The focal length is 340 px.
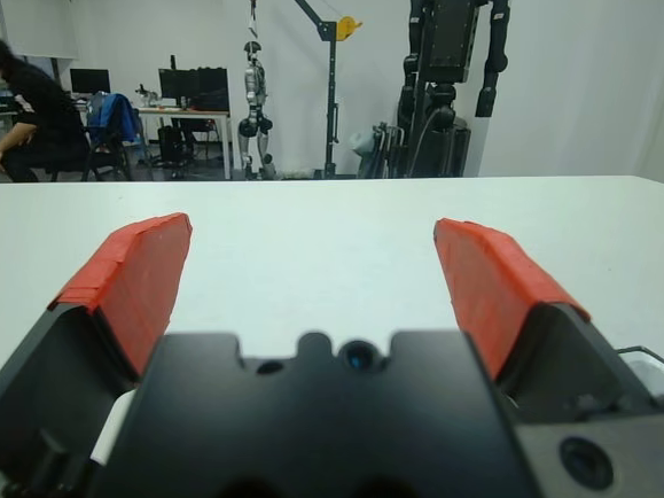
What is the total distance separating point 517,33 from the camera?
235.1cm

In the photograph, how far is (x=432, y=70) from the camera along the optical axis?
1.821m

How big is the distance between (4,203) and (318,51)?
8.235 feet

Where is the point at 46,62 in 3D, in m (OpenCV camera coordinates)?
(-2.675, -1.750, 3.099)

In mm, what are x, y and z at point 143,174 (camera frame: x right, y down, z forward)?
(-1536, -604, 2763)

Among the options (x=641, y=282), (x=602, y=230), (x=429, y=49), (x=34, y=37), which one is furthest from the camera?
(x=34, y=37)

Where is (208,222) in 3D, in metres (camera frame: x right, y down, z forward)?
(-0.160, -0.035, 0.440)

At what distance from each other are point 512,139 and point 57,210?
2.821m

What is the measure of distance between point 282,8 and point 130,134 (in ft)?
4.683

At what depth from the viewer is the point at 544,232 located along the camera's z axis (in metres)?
0.449

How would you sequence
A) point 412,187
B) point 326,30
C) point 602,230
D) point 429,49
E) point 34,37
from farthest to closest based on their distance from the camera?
point 34,37, point 326,30, point 429,49, point 412,187, point 602,230

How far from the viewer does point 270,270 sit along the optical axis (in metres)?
0.321

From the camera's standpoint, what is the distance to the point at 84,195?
54.3 centimetres

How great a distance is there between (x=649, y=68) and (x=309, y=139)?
8.021 ft

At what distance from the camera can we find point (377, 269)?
0.334m

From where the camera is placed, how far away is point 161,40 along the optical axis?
3.225 metres

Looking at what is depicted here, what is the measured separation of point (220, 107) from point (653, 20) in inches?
124.99

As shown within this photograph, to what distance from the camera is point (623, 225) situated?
48.8 cm

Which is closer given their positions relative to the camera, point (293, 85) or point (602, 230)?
point (602, 230)

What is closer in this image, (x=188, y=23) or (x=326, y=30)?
(x=326, y=30)

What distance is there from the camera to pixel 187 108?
2.863m

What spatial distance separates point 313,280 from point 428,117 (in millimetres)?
1899

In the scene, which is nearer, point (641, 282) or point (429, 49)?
point (641, 282)
